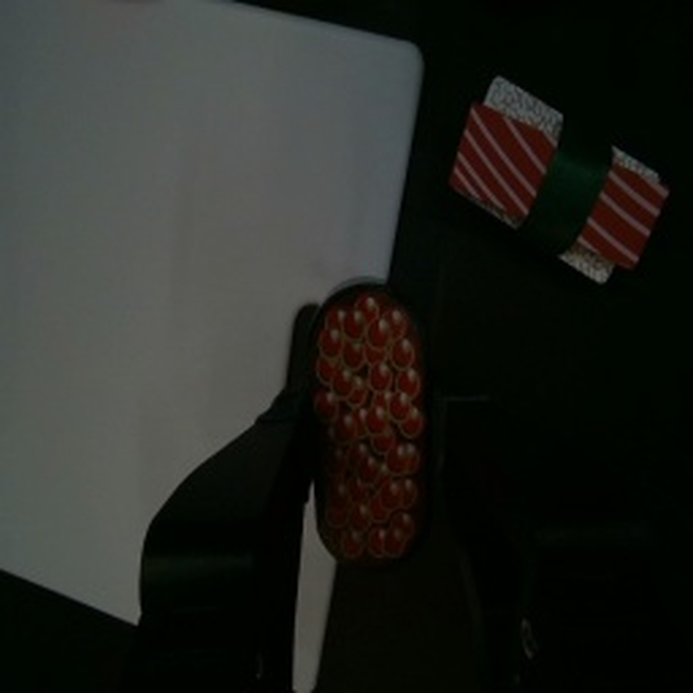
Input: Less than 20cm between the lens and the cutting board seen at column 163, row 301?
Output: no
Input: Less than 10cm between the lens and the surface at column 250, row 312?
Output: no
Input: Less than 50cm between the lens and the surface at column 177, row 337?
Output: yes
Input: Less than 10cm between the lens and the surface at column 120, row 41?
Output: no
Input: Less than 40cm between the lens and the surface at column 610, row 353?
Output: yes
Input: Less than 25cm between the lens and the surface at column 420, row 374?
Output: yes
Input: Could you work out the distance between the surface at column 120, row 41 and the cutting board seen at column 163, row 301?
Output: approx 11.3cm
